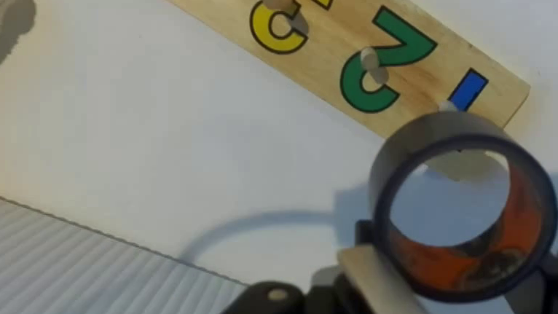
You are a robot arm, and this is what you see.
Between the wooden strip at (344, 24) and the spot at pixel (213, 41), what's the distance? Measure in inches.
~2.3 inches.
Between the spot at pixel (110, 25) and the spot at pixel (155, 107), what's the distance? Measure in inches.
~1.5 inches.
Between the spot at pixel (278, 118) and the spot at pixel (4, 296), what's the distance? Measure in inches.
~5.1 inches.
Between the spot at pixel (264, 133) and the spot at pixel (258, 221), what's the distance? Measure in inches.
~1.8 inches.
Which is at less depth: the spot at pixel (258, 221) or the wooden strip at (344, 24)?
The wooden strip at (344, 24).
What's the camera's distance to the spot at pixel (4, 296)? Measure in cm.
~21.2 centimeters.
